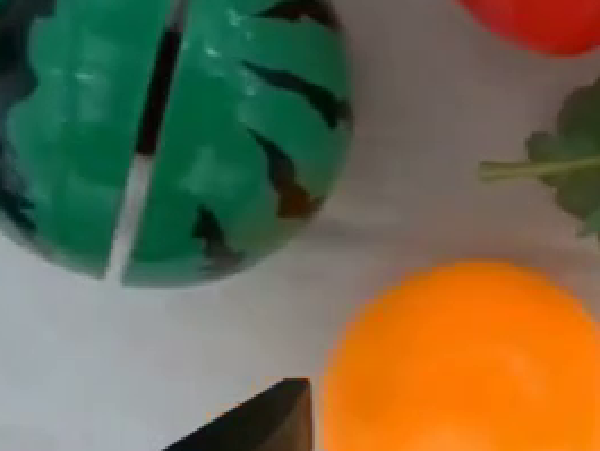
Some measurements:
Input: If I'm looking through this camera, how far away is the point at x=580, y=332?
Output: 11.9 centimeters.
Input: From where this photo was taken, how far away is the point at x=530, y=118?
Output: 13.9 centimeters.
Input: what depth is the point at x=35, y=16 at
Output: 9.6 centimeters.
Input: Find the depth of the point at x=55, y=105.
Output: 9.8 centimeters.
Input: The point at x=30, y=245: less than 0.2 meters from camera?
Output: Yes.
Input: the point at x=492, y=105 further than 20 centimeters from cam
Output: No.
